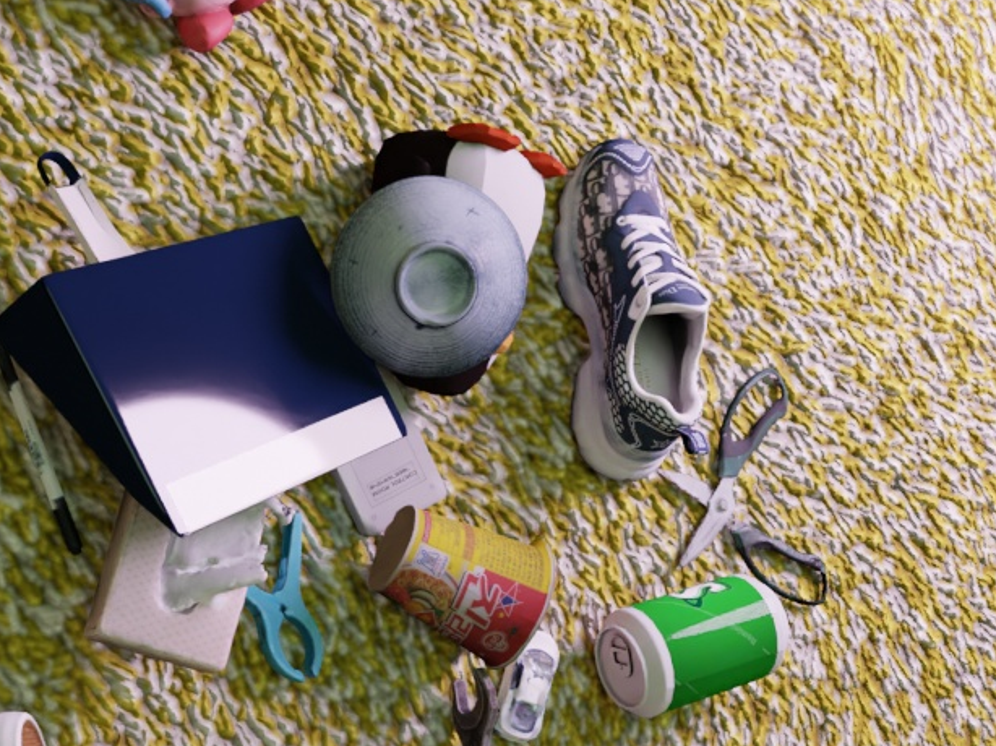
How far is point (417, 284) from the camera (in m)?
0.97
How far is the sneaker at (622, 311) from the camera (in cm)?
115.0
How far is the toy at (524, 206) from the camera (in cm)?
109.4
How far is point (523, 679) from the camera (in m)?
1.13
